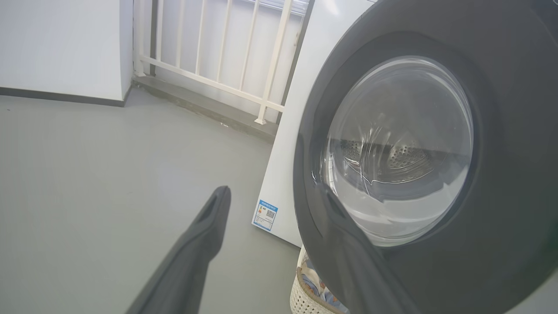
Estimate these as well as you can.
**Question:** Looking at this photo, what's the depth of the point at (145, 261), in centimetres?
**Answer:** Approximately 54.8 cm.

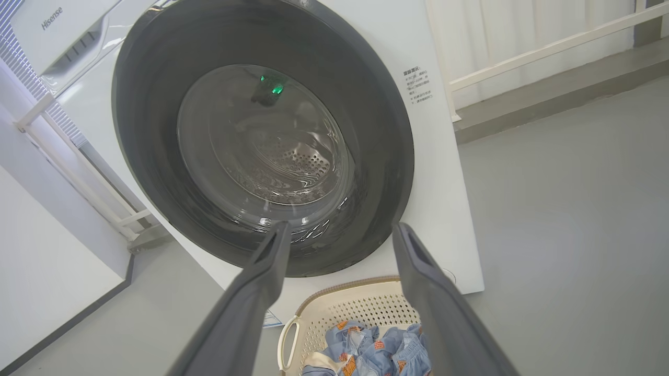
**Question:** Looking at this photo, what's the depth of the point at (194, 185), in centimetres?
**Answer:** Approximately 46.9 cm.

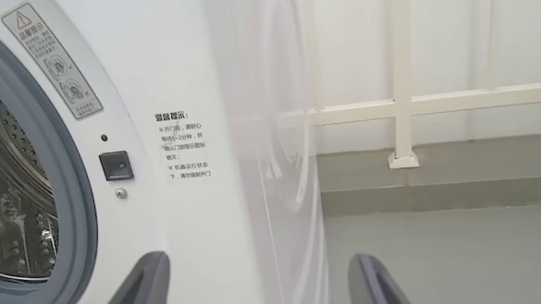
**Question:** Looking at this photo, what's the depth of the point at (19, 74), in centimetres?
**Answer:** Approximately 30.4 cm.

